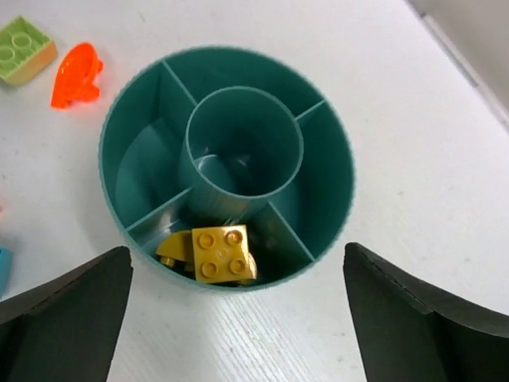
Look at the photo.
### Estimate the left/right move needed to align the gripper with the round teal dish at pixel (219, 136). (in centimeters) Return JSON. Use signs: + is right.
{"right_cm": -1.5}

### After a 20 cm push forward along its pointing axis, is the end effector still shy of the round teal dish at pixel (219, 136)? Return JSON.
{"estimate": false}

